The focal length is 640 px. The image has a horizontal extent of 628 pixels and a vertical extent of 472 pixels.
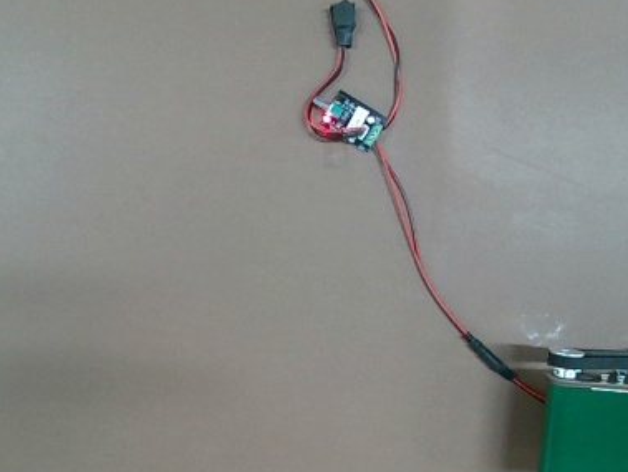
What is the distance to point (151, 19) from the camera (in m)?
0.556

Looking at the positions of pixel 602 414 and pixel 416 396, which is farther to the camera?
pixel 416 396

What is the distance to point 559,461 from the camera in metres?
0.526

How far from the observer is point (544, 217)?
0.582 m

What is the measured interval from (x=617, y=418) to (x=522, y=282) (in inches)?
5.36

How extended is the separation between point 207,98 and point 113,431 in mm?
312

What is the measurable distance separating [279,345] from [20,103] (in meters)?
0.311

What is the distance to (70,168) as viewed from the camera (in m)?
0.559

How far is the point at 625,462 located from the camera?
0.527m

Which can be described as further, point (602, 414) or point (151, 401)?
point (151, 401)

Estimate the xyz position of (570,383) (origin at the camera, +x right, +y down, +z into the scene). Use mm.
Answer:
(208, 120, 522)

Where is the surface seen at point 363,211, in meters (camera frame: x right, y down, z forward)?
(0.044, -0.022, 0.574)

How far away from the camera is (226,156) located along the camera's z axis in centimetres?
56.6

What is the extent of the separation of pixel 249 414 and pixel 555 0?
45.7 centimetres

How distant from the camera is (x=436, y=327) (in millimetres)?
583

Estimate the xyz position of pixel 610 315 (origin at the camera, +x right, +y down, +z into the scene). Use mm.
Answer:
(270, 73, 590)

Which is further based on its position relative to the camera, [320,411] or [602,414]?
[320,411]

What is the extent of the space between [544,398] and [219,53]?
0.425 metres

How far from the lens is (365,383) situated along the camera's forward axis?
0.582 m

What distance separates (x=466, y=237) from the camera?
580 mm

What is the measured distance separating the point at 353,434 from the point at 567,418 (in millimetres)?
184
